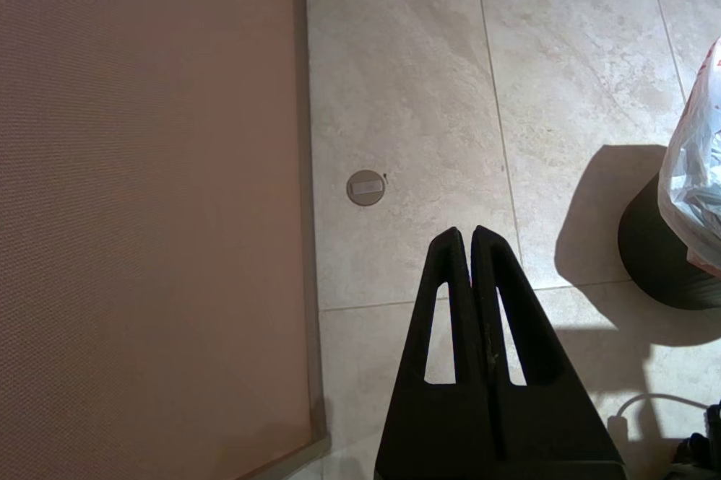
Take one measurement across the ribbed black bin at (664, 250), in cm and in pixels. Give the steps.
Actual size ≈ 17.9 cm
Edges: (627, 207), (713, 307)
Size in the image = √((713 − 627)² + (307 − 207)²) = 132 px
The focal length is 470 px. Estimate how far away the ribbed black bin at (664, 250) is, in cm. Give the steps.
Distance from the camera = focal length × actual size / size in the image = 470 × 17.9 / 132 = 63.7 cm
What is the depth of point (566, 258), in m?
0.69
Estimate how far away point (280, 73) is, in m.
0.63
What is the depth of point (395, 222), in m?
0.71
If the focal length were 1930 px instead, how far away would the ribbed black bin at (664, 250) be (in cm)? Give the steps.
Distance from the camera = focal length × actual size / size in the image = 1930 × 17.9 / 132 = 261.7 cm
